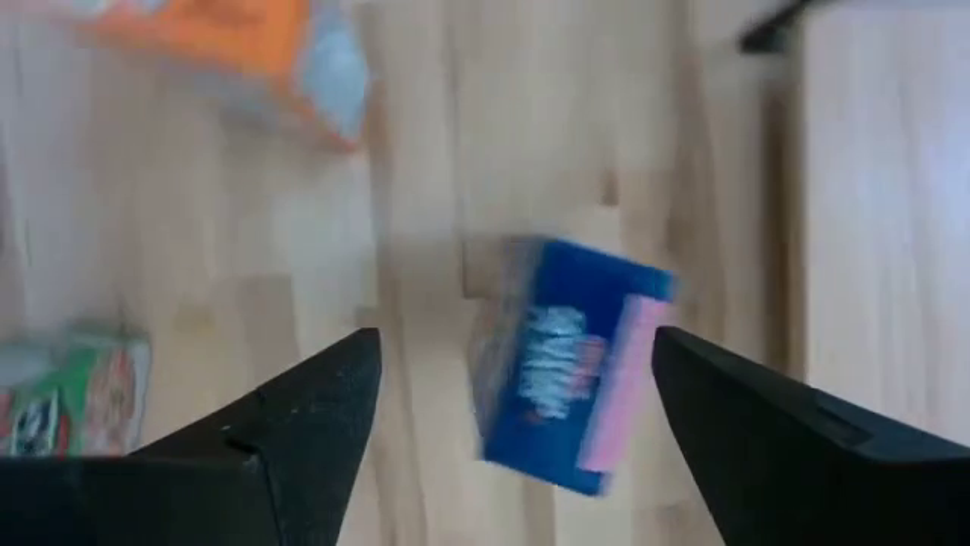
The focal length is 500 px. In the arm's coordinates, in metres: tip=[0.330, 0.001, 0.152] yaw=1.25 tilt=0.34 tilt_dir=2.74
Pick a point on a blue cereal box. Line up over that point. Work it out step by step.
Blue cereal box: pixel (569, 364)
Where the gripper would land: (512, 333)
Gap right in the picture: about 0.016 m
Gap up in the picture: about -0.008 m
Picture right, in the arm's axes = (cos(yaw), sin(yaw)) = (cos(1.25), sin(1.25)) = (0.315, 0.949)
Picture up, in the arm's axes = (-sin(yaw), cos(yaw)) = (-0.949, 0.315)
Move = gap right * picture right + gap up * picture up = 0.016 * (0.315, 0.949) + (-0.008) * (-0.949, 0.315) = (0.013, 0.013) m
Goal = tip + move = (0.330, 0.001) + (0.013, 0.013) = (0.343, 0.014) m
Distance to move = sqrt(0.013^2 + 0.013^2) = 0.018 m
Lined up already (within 0.02 m)? 0.018 < 0.02, so yes
